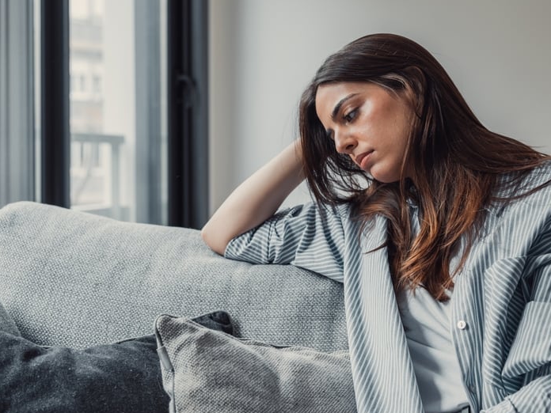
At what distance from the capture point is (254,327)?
1162 mm

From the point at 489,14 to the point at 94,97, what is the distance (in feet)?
5.78

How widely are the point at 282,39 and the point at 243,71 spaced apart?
0.75ft

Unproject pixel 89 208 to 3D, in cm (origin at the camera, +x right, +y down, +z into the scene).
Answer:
(-67, 1, 249)

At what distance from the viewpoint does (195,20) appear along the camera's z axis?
9.10 ft

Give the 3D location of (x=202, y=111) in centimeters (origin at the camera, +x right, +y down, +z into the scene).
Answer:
(-30, -39, 282)

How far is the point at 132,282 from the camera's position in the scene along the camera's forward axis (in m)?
1.21

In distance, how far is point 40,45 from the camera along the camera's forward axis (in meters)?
1.79

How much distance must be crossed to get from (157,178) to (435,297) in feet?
5.79

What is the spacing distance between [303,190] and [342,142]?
6.07ft

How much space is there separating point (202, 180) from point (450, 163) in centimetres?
179

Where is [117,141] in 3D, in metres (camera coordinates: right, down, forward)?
(-0.59, -0.25, 2.58)

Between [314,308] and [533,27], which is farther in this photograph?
[533,27]

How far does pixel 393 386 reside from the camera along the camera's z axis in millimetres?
1045

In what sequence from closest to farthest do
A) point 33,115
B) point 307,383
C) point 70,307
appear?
point 307,383 → point 70,307 → point 33,115

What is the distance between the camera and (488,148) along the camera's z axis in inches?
44.9

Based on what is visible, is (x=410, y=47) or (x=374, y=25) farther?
(x=374, y=25)

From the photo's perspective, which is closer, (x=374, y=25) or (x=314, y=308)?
(x=314, y=308)

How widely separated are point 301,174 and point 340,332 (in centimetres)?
35

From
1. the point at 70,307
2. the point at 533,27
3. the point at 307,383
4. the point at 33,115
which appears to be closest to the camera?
the point at 307,383

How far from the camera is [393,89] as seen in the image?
3.79ft

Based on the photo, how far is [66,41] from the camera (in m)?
1.86

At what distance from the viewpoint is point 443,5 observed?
302 centimetres
